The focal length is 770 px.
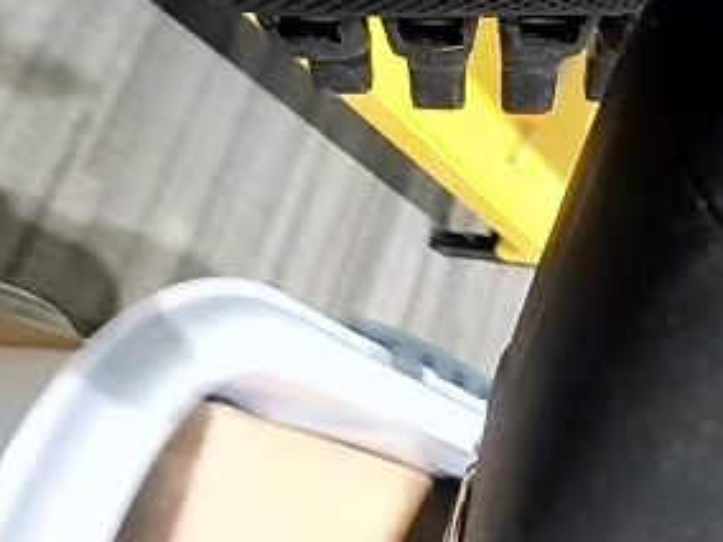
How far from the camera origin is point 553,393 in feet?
0.251

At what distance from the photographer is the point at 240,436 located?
0.375m

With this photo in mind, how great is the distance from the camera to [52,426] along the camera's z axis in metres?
0.255

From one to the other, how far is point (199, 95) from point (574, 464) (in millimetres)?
740

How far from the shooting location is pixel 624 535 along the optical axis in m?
0.077

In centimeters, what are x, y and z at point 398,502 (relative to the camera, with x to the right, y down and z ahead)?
(2.3, 13.0, 46.3)

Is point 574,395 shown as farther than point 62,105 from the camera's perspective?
No

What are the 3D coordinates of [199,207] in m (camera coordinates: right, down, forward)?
(-0.155, -0.064, 0.791)

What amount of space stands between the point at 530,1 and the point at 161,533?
329 millimetres

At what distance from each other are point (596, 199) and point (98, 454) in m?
0.209

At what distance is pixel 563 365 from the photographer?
0.074 meters

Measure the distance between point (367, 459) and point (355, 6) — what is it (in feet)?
1.197

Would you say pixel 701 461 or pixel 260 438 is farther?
pixel 260 438

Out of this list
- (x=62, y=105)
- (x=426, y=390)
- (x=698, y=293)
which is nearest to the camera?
(x=698, y=293)

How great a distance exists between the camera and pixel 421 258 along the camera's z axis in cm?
105.5

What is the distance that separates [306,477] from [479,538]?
12.78 inches

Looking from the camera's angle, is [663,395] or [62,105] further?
[62,105]

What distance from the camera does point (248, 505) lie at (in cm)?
38.3

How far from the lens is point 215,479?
1.213 ft

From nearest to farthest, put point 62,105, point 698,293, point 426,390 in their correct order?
point 698,293 → point 426,390 → point 62,105

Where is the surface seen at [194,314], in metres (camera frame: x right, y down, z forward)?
(-0.052, 0.013, 0.265)

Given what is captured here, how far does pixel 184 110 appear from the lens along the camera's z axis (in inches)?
29.96

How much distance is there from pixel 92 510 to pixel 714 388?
21.5 centimetres
